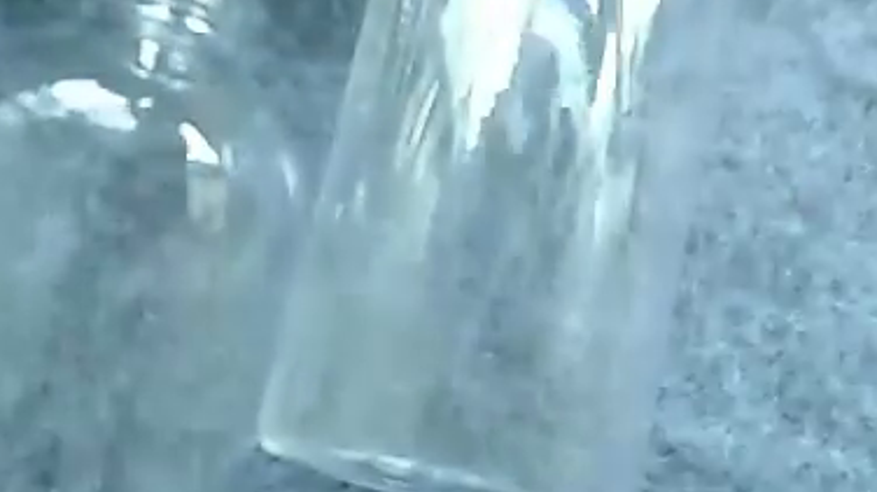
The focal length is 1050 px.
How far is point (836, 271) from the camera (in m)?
0.142
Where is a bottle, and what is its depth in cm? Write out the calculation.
Location: (476, 322)
Edges: (343, 106), (697, 178)
Span in the image = sqrt((697 - 343)^2 + (178 - 106)^2) = 361 px
Actual span ≈ 4.9 cm
Distance = focal length * actual span / span in the image = 1050 * 4.9 / 361 = 14.3 cm
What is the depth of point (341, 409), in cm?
13.6
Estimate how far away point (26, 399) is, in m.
0.134
